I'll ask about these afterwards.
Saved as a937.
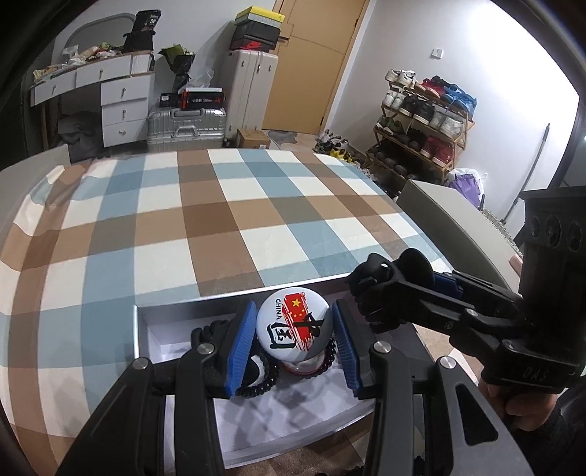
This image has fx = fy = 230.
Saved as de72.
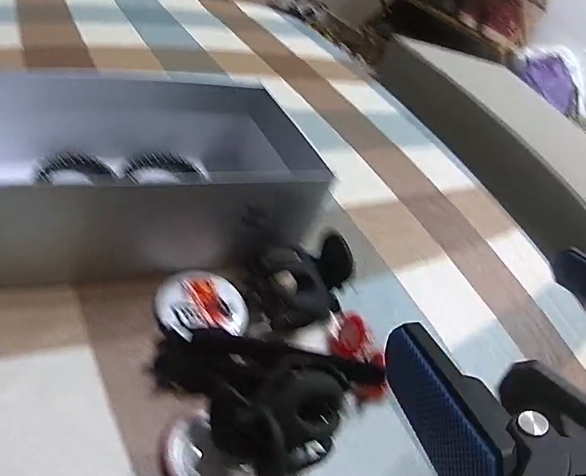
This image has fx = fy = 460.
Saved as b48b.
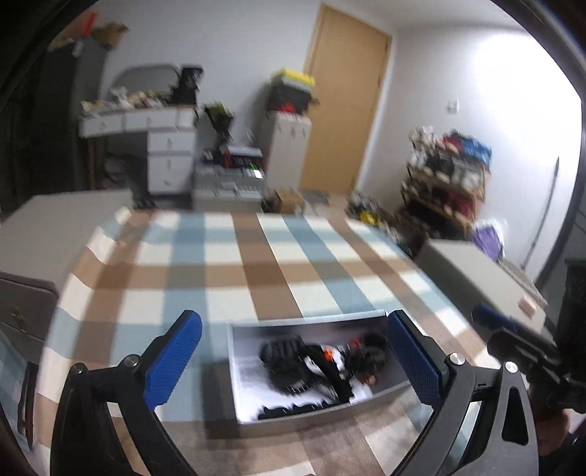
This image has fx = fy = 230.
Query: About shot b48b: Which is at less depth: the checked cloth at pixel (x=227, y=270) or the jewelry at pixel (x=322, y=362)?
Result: the jewelry
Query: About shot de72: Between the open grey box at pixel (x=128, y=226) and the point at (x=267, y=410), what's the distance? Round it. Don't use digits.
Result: ten centimetres
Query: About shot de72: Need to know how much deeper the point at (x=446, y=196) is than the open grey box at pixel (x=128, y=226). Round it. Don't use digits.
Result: twenty-one centimetres
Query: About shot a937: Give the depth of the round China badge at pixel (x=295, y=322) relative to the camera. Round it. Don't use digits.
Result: twelve centimetres
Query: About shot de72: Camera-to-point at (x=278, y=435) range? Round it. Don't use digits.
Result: fifteen centimetres
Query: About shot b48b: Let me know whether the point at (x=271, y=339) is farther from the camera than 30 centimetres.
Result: no
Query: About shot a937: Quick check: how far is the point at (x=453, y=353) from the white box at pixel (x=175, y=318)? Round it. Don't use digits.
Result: thirty centimetres
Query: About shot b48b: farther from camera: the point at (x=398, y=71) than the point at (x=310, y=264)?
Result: yes
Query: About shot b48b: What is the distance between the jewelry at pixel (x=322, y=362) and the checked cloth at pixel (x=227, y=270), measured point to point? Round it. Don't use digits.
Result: twenty-two centimetres
